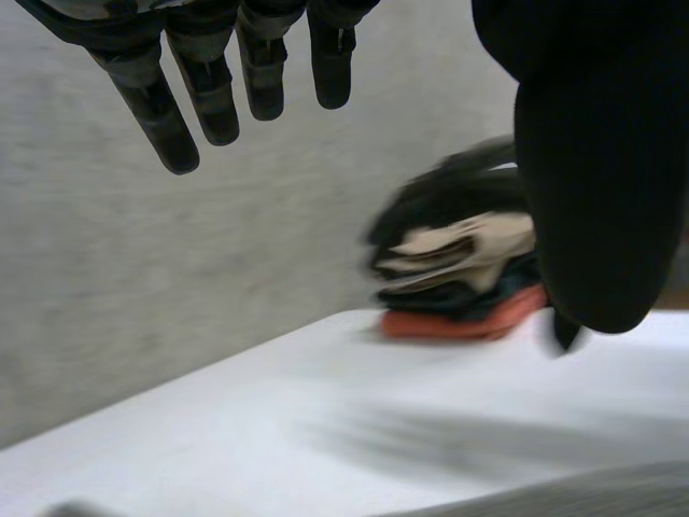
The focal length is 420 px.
Prompt: How far from the camera would you say the spot at pixel (308,200) is?
Response: About 92.4 centimetres.

Prompt: How far from the camera would you say the spot at pixel (76,411) is?
Response: About 58.5 centimetres.

Prompt: How far from the camera would you say the spot at pixel (652,462) is?
Response: About 28.3 centimetres.

Prompt: How far from the camera would you say the spot at pixel (96,448) is?
Response: About 47.1 centimetres.

Prompt: How far from the camera would you say the spot at pixel (73,196) is?
Response: About 59.9 centimetres.

Prompt: How far from the camera would you say the spot at pixel (97,415) is?
Response: About 58.6 centimetres.

Prompt: Find the distance between the spot at pixel (393,102) and the camera.
Response: About 117.1 centimetres.

Prompt: How far do you reckon the spot at pixel (97,415) is from the spot at pixel (73,196)?
Response: About 31.1 centimetres.

